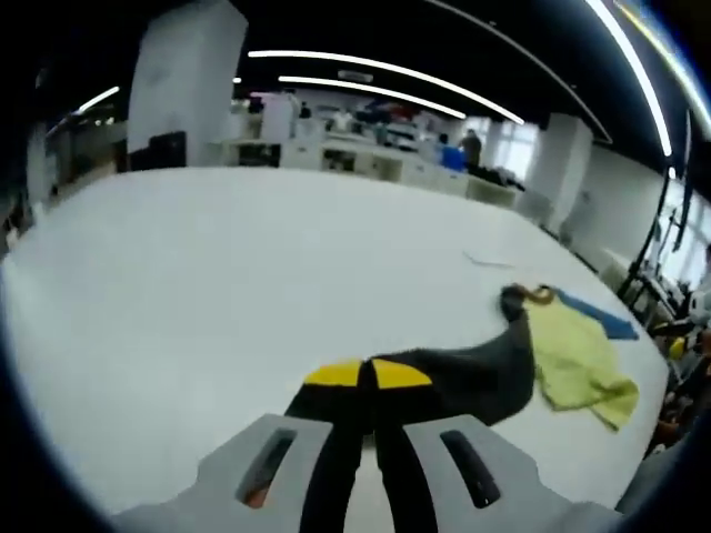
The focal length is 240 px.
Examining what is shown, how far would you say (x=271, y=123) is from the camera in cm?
178.4

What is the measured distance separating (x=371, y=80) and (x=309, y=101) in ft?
5.658

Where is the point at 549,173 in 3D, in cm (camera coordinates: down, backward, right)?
(-164.1, -319.0, 344.1)

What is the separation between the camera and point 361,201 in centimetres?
65.8

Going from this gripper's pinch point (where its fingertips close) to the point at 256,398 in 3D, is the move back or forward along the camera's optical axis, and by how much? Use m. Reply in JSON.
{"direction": "forward", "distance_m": 0.040}

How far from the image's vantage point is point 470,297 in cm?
35.7

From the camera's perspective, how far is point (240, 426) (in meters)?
0.137

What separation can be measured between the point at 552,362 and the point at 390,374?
0.305 m

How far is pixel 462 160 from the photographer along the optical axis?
239.3 centimetres

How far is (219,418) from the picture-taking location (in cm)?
13.6

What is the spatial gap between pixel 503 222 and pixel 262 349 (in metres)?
0.951

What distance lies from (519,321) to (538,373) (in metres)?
0.095

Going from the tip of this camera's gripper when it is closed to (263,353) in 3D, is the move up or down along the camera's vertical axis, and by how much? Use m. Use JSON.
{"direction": "down", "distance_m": 0.041}

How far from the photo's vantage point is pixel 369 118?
17.443ft

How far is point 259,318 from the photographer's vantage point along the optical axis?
0.798 ft

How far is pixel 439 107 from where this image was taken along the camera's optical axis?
5180 millimetres

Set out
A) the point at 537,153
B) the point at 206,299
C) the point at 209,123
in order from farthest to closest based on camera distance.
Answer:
the point at 537,153 → the point at 209,123 → the point at 206,299

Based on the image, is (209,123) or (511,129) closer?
(209,123)

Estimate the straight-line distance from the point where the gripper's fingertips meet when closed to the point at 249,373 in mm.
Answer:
131

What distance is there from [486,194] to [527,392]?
2914mm

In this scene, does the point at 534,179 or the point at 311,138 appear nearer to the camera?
the point at 311,138

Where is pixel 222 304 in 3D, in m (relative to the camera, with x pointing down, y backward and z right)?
(0.052, -0.245, -0.171)

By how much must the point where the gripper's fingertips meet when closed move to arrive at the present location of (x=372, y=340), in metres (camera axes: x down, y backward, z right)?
(0.036, -0.126, 0.011)

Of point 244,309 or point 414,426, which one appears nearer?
point 414,426

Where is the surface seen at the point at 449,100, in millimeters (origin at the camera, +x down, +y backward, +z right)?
(-4276, -4922, 2238)

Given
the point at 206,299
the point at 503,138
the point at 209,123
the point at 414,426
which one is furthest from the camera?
the point at 503,138

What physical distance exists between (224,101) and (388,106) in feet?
15.030
